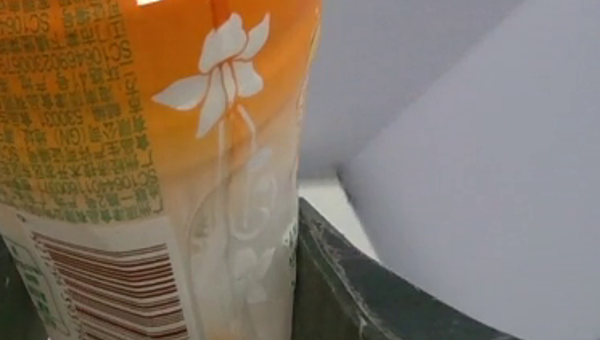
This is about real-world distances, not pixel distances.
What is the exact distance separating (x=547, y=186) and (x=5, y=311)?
81.8cm

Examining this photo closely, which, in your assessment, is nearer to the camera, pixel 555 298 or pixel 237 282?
pixel 237 282

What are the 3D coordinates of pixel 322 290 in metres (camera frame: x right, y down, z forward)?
(0.003, 0.016, 0.096)

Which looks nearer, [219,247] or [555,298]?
[219,247]

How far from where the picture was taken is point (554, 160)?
84.1 cm

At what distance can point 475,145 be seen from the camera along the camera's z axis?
92.1 cm

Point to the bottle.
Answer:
(143, 100)

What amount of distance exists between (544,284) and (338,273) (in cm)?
81.9

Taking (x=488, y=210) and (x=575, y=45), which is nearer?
(x=575, y=45)

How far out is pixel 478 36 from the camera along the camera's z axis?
2.916ft

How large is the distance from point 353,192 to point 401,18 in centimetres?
35.0

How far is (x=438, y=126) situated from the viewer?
3.152ft

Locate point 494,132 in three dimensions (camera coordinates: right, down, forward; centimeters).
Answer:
(23.3, -4.7, 89.8)

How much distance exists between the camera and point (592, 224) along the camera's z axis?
81.6cm

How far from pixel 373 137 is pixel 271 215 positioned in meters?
0.941

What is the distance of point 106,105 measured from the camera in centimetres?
7.6

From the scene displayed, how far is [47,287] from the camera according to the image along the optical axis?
0.098 m

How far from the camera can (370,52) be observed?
0.831 metres
